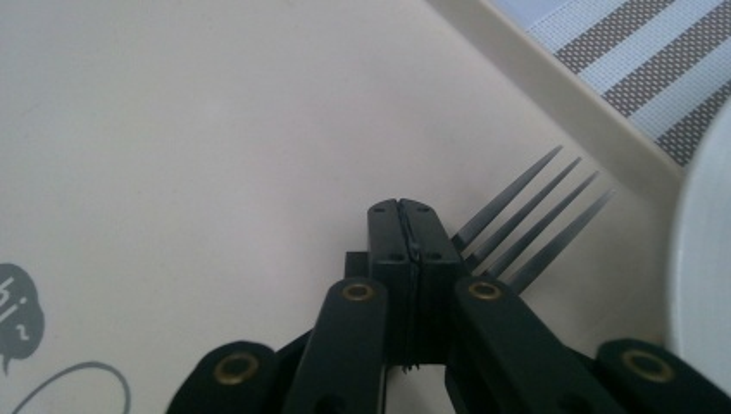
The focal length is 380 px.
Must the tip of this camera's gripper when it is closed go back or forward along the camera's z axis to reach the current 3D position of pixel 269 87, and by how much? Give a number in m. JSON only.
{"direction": "forward", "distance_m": 0.025}

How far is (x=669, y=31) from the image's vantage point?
0.451 feet

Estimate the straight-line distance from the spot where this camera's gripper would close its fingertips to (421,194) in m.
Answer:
0.02

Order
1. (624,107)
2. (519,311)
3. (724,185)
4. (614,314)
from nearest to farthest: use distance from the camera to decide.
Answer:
(519,311), (724,185), (614,314), (624,107)

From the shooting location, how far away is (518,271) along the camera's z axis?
109 millimetres

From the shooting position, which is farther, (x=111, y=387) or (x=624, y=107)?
(x=624, y=107)

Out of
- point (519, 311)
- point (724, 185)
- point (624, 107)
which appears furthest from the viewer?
point (624, 107)

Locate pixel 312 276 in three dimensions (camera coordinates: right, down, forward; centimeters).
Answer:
(-1.5, 2.1, 11.4)

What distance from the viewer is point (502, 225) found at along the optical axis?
0.12 meters

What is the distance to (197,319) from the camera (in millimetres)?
111

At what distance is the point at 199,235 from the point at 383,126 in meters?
0.07

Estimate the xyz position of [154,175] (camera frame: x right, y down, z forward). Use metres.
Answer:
(-0.072, -0.011, 0.129)

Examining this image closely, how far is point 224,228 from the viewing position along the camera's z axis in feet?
0.40

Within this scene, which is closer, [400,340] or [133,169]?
[400,340]

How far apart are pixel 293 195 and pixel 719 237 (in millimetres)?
109

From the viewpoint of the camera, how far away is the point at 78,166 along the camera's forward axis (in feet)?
0.43

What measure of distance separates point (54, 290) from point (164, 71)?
0.09m

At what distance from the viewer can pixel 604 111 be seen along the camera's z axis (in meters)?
0.11

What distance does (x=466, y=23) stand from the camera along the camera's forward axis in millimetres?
133

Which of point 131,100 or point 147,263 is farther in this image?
point 131,100

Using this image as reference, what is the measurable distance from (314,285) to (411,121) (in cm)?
6.4

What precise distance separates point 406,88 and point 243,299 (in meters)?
0.09

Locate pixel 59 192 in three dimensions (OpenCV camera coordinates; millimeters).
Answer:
(-106, -5, 129)

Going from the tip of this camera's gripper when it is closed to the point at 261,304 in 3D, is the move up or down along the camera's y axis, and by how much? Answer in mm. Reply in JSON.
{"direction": "down", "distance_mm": 21}

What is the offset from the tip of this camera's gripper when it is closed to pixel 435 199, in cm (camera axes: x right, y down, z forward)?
(1.4, -1.1, 0.7)

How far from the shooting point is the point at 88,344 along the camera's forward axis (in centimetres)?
11.0
